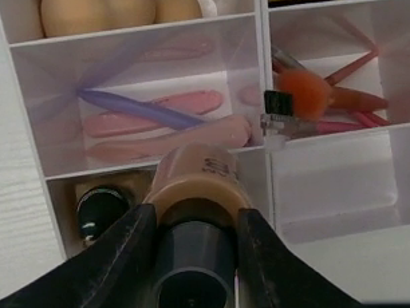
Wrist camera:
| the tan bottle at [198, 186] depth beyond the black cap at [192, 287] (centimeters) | 3.1 |
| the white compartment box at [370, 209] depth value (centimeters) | 31.0 |
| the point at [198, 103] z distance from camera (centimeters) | 29.8 |
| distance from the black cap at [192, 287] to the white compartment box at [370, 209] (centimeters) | 22.1 |
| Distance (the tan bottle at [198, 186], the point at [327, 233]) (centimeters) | 16.8 |
